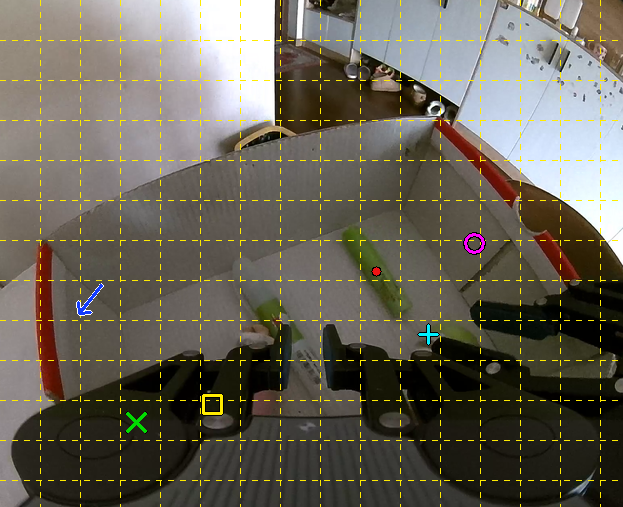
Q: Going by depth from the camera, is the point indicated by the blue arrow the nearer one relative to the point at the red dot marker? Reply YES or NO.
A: YES
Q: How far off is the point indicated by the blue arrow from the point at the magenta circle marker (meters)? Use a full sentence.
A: The 3D distance between the point at the magenta circle marker and the point indicated by the blue arrow comes to 0.275 m.
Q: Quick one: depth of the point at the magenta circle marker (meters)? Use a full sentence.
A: The range from the camera to the point at the magenta circle marker is 0.208 m.
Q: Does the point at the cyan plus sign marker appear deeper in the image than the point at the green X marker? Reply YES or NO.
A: YES
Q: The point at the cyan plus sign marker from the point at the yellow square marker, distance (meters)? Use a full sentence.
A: Taking depth into account, the point at the cyan plus sign marker and the point at the yellow square marker are 0.158 m apart.
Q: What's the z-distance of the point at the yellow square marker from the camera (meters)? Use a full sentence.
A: The camera is separated from the point at the yellow square marker by 0.066 m.
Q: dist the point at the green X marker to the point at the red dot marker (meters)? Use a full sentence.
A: Between the point at the green X marker and the point at the red dot marker, the distance is 0.202 m.
